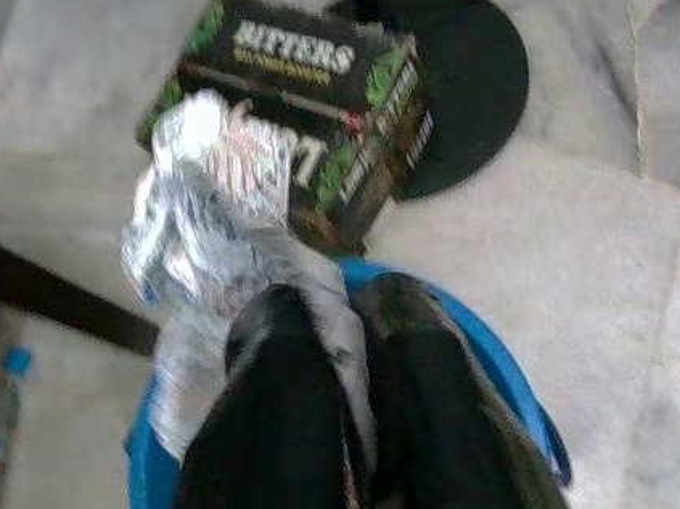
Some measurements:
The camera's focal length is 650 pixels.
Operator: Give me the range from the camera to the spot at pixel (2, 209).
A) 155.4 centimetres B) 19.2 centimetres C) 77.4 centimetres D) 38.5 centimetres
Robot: C
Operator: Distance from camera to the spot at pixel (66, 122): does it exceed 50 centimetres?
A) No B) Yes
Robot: B
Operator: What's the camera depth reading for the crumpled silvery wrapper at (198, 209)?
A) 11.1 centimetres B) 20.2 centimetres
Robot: A
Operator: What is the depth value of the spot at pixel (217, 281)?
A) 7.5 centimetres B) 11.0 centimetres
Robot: B
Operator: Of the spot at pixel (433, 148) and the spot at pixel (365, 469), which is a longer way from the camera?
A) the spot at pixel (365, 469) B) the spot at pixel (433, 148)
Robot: B
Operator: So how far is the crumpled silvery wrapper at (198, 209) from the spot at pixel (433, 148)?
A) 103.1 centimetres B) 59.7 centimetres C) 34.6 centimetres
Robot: B
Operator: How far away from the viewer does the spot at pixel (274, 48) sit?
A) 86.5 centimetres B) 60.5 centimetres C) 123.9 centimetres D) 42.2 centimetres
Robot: B
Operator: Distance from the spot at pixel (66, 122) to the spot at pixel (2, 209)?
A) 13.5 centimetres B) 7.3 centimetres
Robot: A
